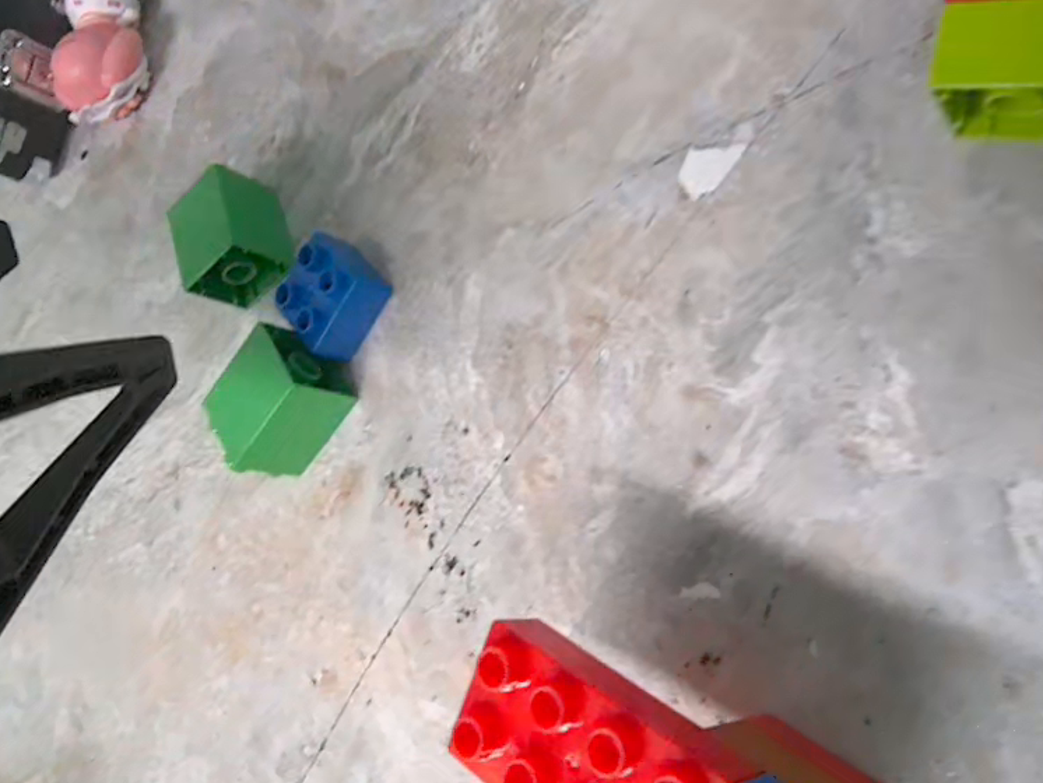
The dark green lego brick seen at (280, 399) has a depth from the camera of 32.3 cm.
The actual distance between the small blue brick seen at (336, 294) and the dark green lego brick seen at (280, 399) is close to 4.0 cm.
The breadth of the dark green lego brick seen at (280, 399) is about 4.3 cm.
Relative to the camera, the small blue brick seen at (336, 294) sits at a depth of 33.5 cm.
